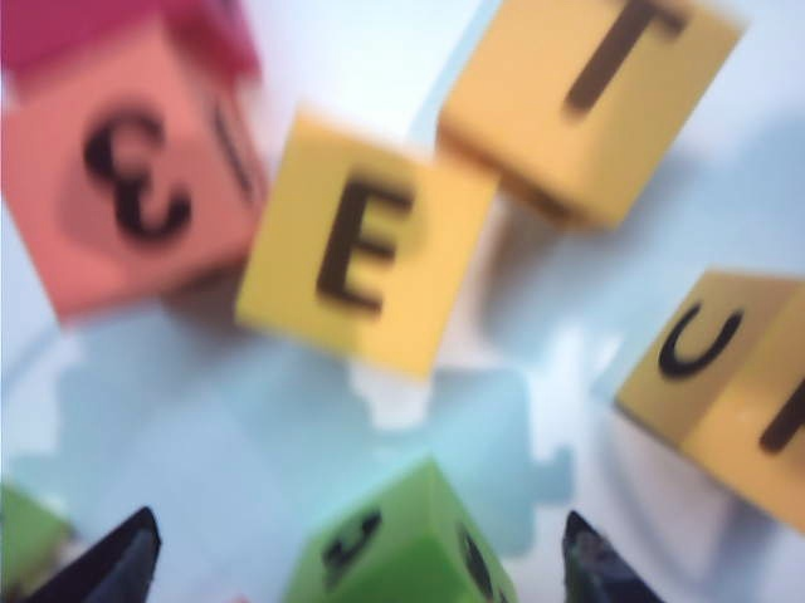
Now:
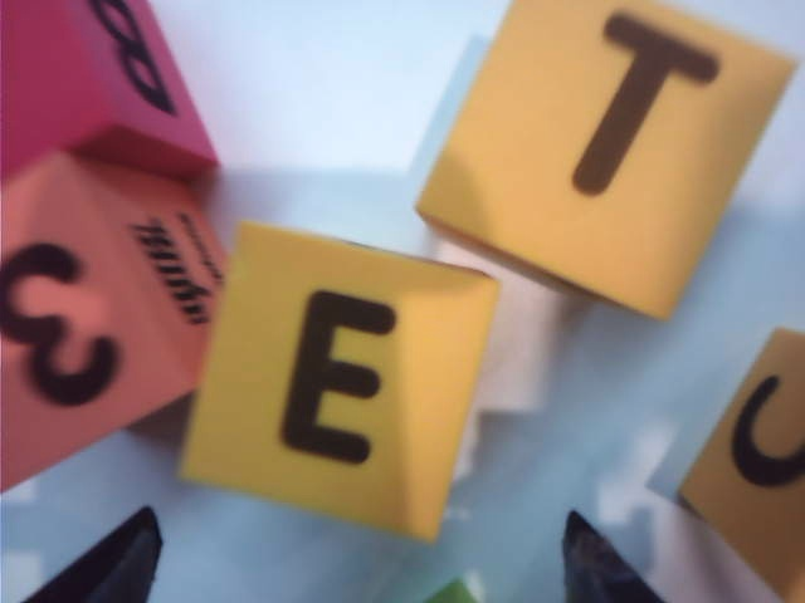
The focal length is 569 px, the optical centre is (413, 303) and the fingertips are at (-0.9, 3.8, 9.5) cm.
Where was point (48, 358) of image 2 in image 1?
[131, 203]
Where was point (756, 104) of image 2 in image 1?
[707, 61]
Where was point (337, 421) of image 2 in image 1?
[362, 275]
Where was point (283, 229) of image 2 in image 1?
[332, 118]
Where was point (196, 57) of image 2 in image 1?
out of view
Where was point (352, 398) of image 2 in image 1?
[375, 257]
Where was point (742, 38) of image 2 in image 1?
[704, 8]
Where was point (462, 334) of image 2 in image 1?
[464, 216]
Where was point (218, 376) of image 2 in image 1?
[271, 231]
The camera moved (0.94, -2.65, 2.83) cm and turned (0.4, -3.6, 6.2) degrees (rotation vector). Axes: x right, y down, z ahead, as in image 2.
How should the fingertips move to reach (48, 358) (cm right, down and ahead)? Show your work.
Same point in image 1: (131, 203)
Lens distortion: small
Corrected for the turn = (131, 203) rotated by (-0.4, 3.6, -6.2) degrees = (166, 238)
Parallax in y = 238 - 358 = -120 px
Pixels from centre = 238 - 303 = -65 px
Depth = (focal length * move down - pixels from centre * move ahead) / parallax = (569 * (-2.65) - (-65) * 2.83) / (-120) = (-1507.85 - (-183.95)) / (-120) = -1323.9 / (-120) = 11.0 cm
Right of the camera = (x - centre x) * depth / focal length = (48 - 413) * 11.0 / 569 = -7.1 cm
Down from the camera = (y - centre y) * depth / focal length = (358 - 303) * 11.0 / 569 = 1.1 cm
Offset = (right, down, depth) - fingertips = (-7.1, 1.1, 11.0) - (-0.9, 3.8, 9.5) = (-6.2, -2.7, 1.5) cm
Between the fingers? no
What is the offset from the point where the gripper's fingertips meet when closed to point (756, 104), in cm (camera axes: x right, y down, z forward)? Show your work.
Same point in image 1: (707, 61)
Lens distortion: small
Corrected for the turn = (707, 61) rotated by (-0.4, 3.6, -6.2) degrees = (724, 24)
Parallax in y = 24 - 104 = -80 px
Pixels from centre = 24 - 303 = -279 px
Depth = (focal length * move down - pixels from centre * move ahead) / parallax = (569 * (-2.65) - (-279) * 2.83) / (-80) = (-1507.85 - (-789.57)) / (-80) = -718.28 / (-80) = 9.0 cm
Right of the camera = (x - centre x) * depth / focal length = (756 - 413) * 9.0 / 569 = 5.4 cm
Down from the camera = (y - centre y) * depth / focal length = (104 - 303) * 9.0 / 569 = -3.1 cm
Offset = (right, down, depth) - fingertips = (5.4, -3.1, 9.0) - (-0.9, 3.8, 9.5) = (6.3, -6.9, -0.5) cm
Between the fingers? no
